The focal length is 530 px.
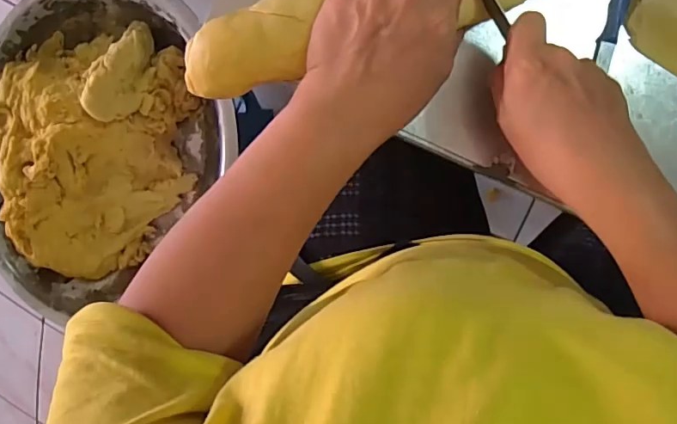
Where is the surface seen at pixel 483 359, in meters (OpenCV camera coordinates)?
(0.054, 0.057, 0.194)

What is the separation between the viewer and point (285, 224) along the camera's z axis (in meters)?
0.29

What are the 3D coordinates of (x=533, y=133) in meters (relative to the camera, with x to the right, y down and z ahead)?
(0.104, -0.043, 0.268)

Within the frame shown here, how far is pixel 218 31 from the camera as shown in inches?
11.96

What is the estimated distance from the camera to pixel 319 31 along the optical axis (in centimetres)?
28.9

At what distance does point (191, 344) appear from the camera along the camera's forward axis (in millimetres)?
275

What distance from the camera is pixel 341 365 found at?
196mm

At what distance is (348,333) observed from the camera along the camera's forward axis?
21.2 centimetres

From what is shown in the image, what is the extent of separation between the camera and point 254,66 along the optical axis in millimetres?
314

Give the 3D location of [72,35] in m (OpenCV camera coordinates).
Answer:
(-0.372, -0.216, 0.610)

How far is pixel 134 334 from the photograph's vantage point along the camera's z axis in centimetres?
25.7

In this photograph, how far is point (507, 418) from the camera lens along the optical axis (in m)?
0.17
